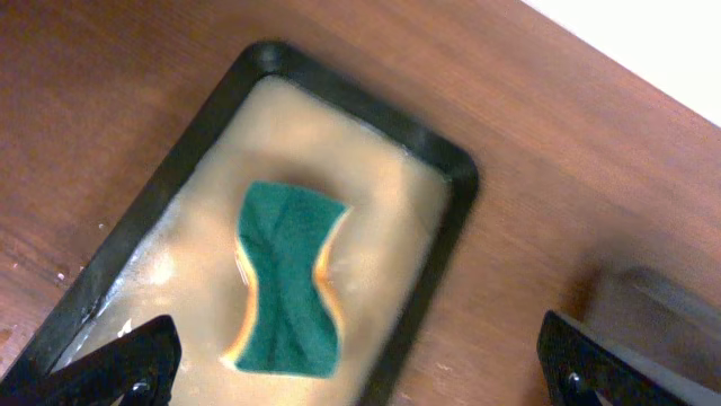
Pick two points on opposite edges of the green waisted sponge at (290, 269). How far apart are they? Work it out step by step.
True size ≈ 11.2 cm
Edge pixels: (278, 372), (300, 187)
Size in pixels = √((300 - 278)² + (372 - 187)²) = 186 px
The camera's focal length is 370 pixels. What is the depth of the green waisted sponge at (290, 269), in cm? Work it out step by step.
Distance = focal length × true size / size in pixels = 370 × 11.2 / 186 = 22.3 cm
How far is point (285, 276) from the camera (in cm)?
22.5
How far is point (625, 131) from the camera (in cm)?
35.6
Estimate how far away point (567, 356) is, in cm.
8.3
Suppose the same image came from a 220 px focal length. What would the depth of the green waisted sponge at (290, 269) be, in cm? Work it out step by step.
Distance = focal length × true size / size in pixels = 220 × 11.2 / 186 = 13.2 cm
